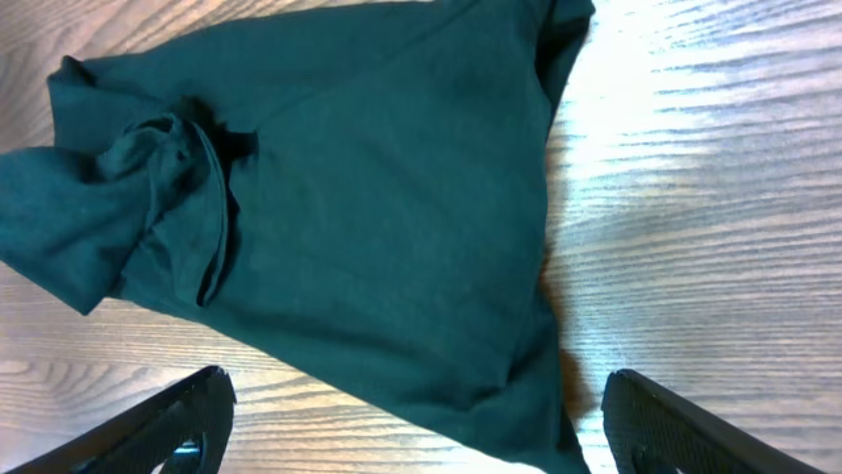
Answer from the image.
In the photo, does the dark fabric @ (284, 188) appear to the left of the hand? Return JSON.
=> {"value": true}
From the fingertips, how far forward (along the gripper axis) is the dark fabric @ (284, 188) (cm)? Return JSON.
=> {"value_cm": 19}
